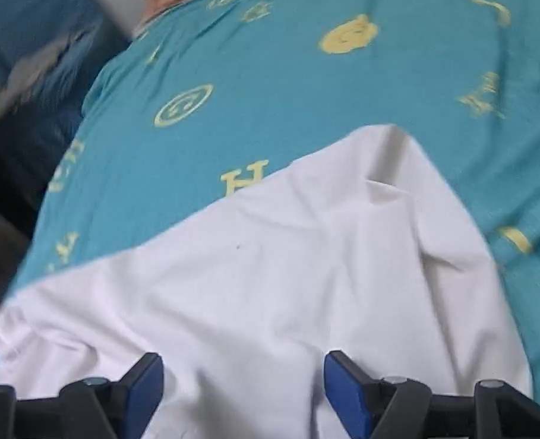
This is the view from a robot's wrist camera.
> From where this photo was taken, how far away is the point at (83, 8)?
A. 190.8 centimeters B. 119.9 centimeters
B.
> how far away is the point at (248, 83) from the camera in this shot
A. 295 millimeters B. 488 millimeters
B.
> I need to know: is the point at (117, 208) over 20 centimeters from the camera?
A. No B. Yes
B.
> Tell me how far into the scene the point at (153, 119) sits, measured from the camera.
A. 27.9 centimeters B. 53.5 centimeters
B.
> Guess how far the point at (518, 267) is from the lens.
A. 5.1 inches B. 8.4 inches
B.
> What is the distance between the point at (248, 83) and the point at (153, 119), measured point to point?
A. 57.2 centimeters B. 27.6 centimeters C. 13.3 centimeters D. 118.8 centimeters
C.
